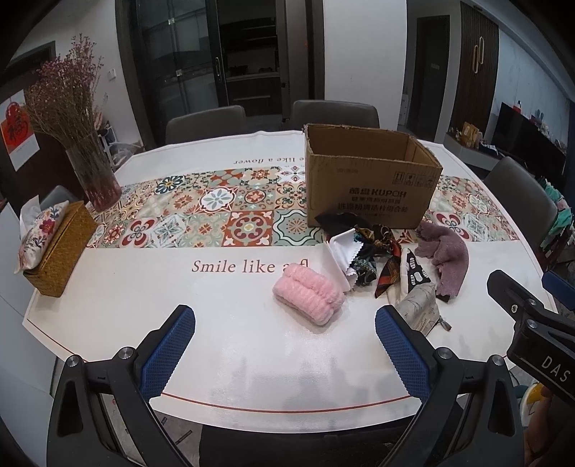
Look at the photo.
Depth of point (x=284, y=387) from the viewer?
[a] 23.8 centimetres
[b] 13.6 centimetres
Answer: [a] 23.8 centimetres
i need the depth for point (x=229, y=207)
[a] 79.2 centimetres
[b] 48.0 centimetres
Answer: [b] 48.0 centimetres
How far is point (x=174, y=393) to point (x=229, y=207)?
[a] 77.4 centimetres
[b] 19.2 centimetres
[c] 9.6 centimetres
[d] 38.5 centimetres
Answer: [d] 38.5 centimetres
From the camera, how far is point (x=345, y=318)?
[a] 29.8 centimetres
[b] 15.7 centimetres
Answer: [a] 29.8 centimetres
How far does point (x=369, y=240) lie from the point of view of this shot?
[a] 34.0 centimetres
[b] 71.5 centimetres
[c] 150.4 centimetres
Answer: [a] 34.0 centimetres
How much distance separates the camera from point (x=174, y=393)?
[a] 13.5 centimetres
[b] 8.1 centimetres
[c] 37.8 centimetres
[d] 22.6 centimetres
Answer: [d] 22.6 centimetres
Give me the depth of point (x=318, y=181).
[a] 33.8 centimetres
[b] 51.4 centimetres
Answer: [a] 33.8 centimetres
